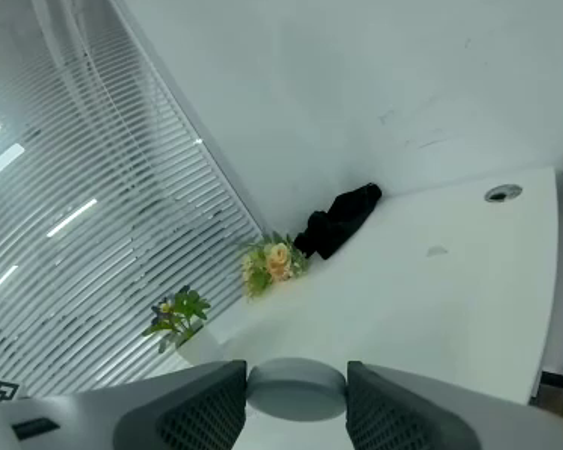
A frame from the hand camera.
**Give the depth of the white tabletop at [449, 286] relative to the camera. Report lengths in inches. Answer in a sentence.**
The white tabletop at [449, 286] sits 8.5 inches from the camera.

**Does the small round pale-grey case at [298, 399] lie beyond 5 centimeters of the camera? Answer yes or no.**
yes

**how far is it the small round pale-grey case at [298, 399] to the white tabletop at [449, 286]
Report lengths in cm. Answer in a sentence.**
The actual distance between the small round pale-grey case at [298, 399] and the white tabletop at [449, 286] is close to 22.5 centimeters.

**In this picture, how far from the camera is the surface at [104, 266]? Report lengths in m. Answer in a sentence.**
The surface at [104, 266] lies at roughly 0.503 meters from the camera.

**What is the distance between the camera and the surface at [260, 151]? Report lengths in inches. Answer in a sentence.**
The surface at [260, 151] is at a depth of 26.5 inches.

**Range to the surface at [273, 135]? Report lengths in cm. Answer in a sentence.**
The z-distance from the camera to the surface at [273, 135] is 69.9 centimeters.

